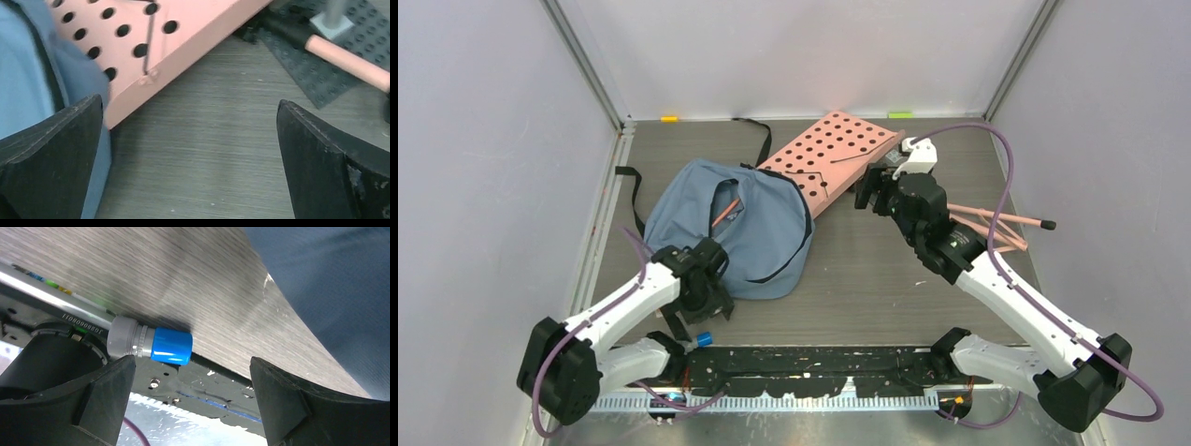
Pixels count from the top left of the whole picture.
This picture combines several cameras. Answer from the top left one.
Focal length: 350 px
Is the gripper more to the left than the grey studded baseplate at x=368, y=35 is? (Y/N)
Y
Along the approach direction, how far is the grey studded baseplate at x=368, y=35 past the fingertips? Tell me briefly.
201 millimeters ahead.
